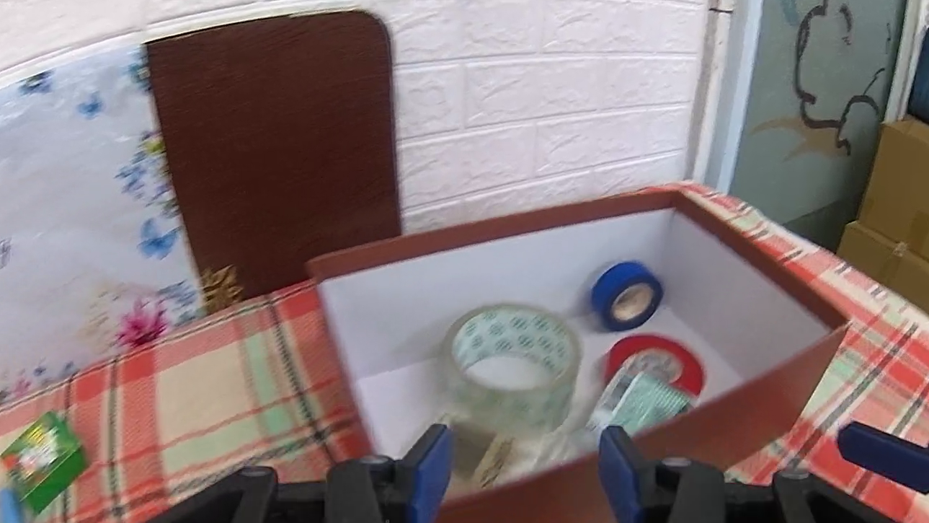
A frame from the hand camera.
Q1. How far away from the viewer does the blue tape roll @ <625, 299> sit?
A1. It's 41.7 cm away.

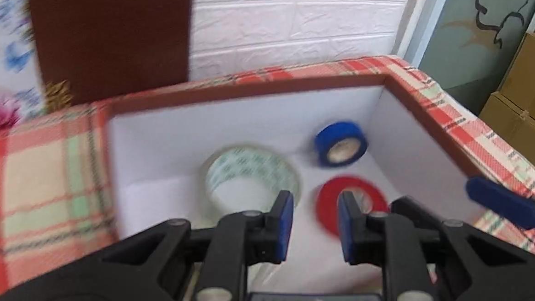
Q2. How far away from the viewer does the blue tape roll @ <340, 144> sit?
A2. It's 36.1 cm away.

